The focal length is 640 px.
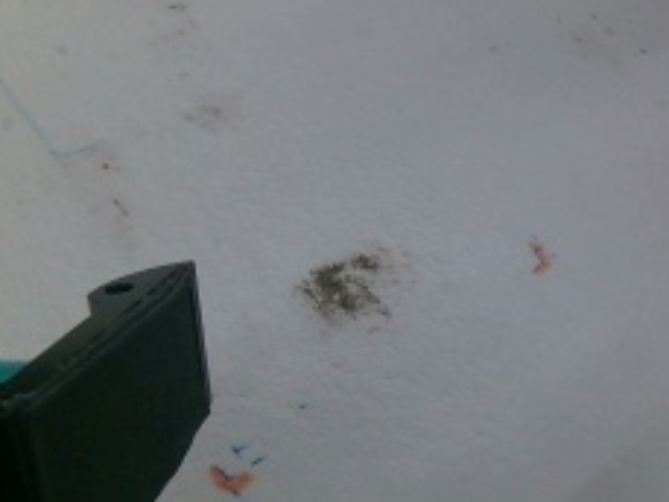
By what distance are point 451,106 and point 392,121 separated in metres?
0.022

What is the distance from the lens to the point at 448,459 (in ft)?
0.463

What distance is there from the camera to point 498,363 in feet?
0.510

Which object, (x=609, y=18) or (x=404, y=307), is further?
(x=609, y=18)

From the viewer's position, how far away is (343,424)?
5.74 inches

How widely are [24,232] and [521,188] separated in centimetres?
13.6

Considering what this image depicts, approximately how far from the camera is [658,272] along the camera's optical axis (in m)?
0.173

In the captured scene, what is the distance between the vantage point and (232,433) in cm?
14.4

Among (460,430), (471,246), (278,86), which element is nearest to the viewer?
(460,430)

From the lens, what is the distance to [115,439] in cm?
7.8

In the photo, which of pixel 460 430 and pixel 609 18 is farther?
pixel 609 18

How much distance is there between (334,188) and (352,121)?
2.9cm

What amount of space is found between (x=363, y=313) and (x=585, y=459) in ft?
0.212

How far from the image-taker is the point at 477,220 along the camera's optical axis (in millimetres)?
182

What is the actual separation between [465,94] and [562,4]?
7.8 centimetres

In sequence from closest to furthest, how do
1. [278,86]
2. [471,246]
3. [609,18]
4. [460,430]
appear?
[460,430]
[471,246]
[278,86]
[609,18]

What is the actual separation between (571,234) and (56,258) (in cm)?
13.8

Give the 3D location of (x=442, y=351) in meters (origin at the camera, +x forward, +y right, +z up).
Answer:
(0.157, 0.027, -0.025)

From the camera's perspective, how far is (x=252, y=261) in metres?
0.171

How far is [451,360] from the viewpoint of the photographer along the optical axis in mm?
156

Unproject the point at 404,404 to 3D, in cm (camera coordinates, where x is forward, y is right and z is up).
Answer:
(14.9, 1.7, -3.6)

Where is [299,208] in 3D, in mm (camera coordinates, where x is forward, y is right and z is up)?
(181, -9, 12)

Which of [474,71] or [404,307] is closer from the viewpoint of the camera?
[404,307]
